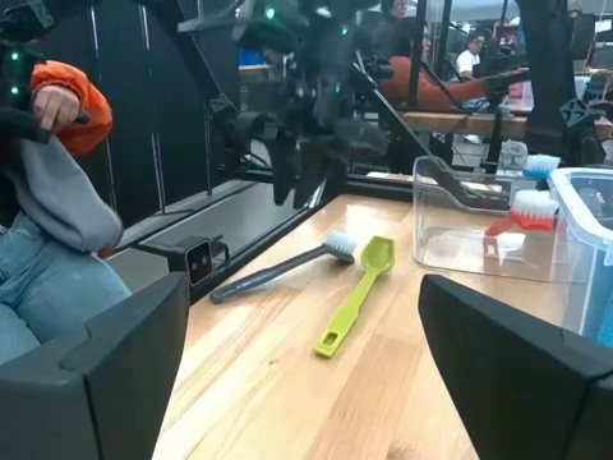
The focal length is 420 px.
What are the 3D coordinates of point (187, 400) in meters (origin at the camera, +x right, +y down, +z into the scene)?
(-0.095, 0.136, 0.319)

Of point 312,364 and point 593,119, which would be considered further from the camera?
point 593,119

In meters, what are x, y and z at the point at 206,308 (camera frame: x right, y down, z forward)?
(-0.110, 0.085, 0.441)

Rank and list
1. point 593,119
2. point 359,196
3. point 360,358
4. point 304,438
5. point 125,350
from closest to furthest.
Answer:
point 125,350 < point 304,438 < point 360,358 < point 593,119 < point 359,196

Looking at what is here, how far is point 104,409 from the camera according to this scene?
62mm

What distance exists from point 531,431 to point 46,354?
0.260 ft

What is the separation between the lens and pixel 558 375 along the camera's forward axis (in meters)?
0.065

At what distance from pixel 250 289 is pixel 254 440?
0.207 meters

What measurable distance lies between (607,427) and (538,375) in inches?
0.47

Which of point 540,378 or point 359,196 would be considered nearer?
point 540,378

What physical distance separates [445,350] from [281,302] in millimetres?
366

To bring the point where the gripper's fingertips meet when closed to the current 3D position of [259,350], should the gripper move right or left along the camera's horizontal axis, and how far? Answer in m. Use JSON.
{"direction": "left", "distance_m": 0.043}

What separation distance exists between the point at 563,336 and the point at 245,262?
0.508 m

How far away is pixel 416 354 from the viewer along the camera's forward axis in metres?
0.377

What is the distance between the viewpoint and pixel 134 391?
0.237 feet

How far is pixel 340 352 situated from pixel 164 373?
0.309m

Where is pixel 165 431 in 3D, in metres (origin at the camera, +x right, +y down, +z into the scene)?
(-0.103, 0.147, 0.292)

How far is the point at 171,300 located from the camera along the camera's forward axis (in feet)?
0.291

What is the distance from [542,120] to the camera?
658 millimetres

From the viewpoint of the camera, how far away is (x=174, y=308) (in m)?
0.090

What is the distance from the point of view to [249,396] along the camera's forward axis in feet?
1.069

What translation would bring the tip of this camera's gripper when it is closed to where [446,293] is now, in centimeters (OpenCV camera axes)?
(3.1, -0.5, -1.4)

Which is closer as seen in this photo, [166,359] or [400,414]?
[166,359]

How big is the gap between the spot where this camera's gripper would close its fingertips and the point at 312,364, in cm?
27.2

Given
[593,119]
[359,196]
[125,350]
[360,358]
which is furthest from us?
[359,196]

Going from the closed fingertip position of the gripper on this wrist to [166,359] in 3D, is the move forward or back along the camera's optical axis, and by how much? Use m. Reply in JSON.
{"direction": "back", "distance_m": 0.022}

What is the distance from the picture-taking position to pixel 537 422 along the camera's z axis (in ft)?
0.229
